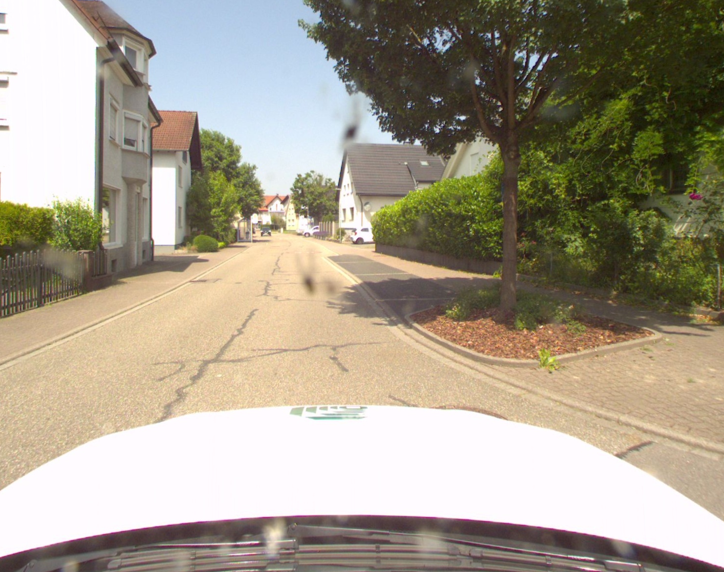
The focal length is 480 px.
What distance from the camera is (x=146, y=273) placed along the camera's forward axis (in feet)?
51.3

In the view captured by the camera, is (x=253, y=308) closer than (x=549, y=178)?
Yes

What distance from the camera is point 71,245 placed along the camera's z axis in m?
11.2

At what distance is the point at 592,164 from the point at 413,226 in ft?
28.9

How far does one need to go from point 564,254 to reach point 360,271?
6.85 meters

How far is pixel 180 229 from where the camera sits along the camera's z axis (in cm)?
3126

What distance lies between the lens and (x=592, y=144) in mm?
11978

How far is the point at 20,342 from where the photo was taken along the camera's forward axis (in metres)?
6.37

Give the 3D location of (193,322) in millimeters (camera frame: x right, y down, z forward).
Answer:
(-2851, 588, 7904)

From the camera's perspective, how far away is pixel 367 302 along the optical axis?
10.0 m

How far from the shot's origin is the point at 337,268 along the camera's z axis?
18.5 m

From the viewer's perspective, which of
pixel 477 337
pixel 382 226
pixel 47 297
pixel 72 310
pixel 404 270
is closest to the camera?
pixel 477 337

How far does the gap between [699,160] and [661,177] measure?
126cm

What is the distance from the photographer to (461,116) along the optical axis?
7.58m

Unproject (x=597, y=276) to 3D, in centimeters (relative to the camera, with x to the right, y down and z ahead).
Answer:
(499, -27, 1079)

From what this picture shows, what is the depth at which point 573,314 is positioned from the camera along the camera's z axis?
7460 millimetres

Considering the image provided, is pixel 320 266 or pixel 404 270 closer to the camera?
pixel 404 270

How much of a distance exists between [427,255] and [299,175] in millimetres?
60592

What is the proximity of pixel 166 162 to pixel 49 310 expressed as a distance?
22120mm

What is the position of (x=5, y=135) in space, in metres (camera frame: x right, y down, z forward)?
(-9.46, -3.88, 11.47)

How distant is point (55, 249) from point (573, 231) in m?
13.2

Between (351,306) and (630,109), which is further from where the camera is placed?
(630,109)

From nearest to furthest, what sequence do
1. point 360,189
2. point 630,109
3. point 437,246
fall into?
point 630,109 → point 437,246 → point 360,189
